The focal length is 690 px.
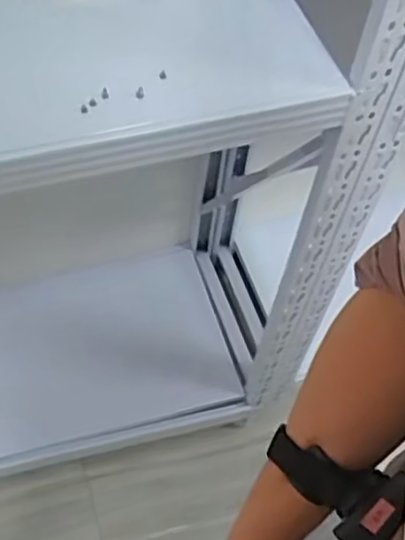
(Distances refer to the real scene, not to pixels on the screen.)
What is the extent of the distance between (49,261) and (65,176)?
2.987 ft

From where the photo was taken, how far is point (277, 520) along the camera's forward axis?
502 mm

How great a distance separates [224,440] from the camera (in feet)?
4.905

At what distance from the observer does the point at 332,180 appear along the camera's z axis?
0.895m

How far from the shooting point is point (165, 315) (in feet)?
5.649

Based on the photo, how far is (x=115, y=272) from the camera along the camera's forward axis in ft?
5.450

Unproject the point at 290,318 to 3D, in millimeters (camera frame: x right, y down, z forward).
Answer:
(146, 86, 1177)

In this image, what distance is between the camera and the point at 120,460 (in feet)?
4.827

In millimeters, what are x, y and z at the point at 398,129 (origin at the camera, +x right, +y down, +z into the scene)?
(230, -164, 855)

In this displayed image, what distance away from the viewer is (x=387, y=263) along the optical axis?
44.9 centimetres

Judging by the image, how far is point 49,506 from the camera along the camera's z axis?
55.54 inches

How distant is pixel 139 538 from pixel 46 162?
94.2 cm

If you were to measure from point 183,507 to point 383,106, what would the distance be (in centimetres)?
94.6

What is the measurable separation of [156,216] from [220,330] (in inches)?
13.63

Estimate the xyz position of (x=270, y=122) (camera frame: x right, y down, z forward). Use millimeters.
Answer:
(71, -159, 773)

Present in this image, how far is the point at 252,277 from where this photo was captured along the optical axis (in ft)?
5.691

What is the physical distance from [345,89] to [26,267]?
1035 millimetres

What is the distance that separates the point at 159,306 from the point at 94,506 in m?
0.521
